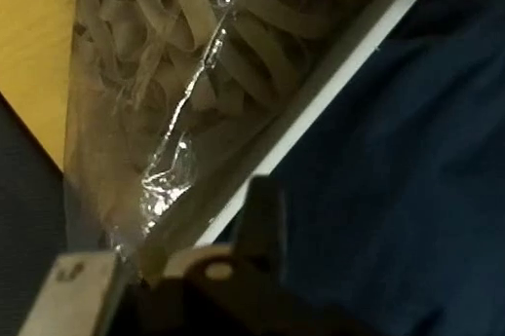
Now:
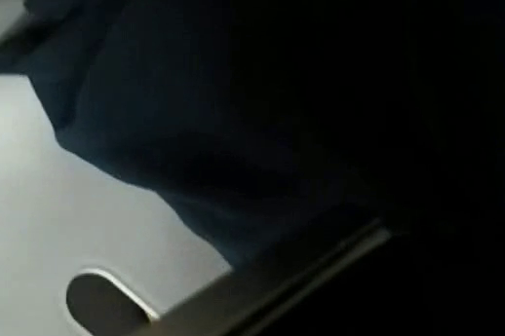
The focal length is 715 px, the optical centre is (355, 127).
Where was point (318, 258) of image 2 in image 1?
on the gripper
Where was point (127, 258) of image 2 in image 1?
out of view
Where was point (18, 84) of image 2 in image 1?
hidden
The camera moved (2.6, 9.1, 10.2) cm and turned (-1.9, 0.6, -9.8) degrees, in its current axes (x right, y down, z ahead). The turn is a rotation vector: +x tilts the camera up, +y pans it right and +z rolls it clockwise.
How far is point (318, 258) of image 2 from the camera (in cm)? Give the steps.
Same point in image 1: it moves with the camera, so can't triangulate
Depth ≈ 11.6 cm
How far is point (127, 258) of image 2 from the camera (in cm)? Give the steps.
Same point in image 1: out of view, so can't triangulate
Depth ≈ 35.4 cm
